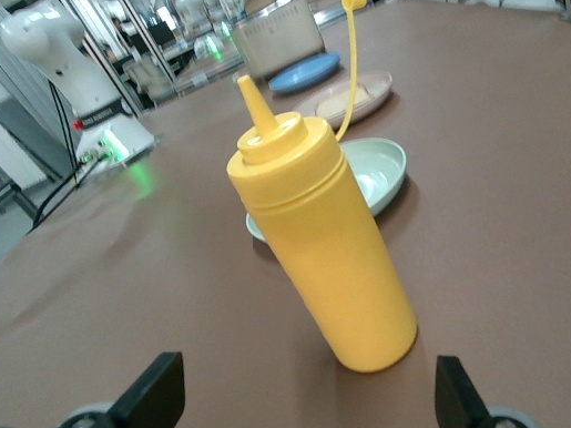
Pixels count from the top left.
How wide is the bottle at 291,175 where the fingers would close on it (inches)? 2.3 in
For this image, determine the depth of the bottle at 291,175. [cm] 21.0 cm
